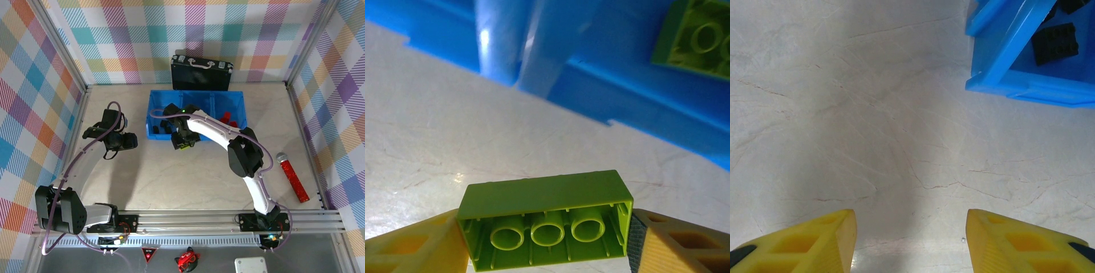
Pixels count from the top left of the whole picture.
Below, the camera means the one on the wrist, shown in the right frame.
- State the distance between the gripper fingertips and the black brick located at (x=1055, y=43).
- Something like 22.7 centimeters.
